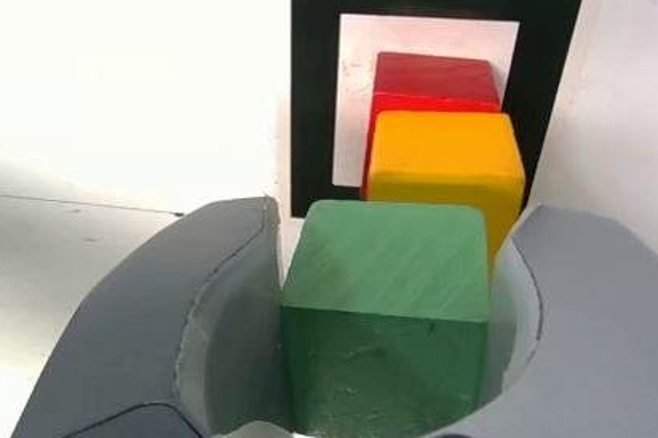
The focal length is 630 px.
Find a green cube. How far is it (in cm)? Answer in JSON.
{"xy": [408, 365], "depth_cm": 11.5}
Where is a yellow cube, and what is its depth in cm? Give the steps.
Location: (433, 157)
Opposite edges: (370, 169), (521, 195)
Span in pixels = sqrt((521 - 370)^2 + (195 - 169)^2) = 153 px
Physical span: about 4.0 cm
Distance = focal length * physical span / span in pixels = 630 * 4.0 / 153 = 16.5 cm
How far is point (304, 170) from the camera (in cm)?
26.2
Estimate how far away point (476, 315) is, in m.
0.11
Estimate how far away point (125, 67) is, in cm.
24.9
